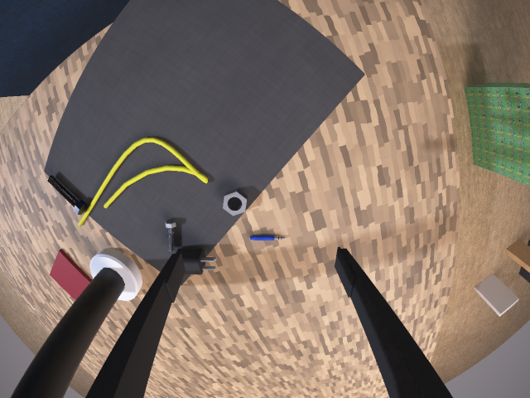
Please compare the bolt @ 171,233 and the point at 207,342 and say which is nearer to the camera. bolt @ 171,233
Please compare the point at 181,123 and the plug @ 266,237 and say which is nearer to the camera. point at 181,123
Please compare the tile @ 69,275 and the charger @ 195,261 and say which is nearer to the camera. charger
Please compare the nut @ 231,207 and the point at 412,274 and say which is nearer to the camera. nut @ 231,207
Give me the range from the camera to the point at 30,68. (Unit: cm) 40.0
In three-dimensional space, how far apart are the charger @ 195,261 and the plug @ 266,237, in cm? 9.0
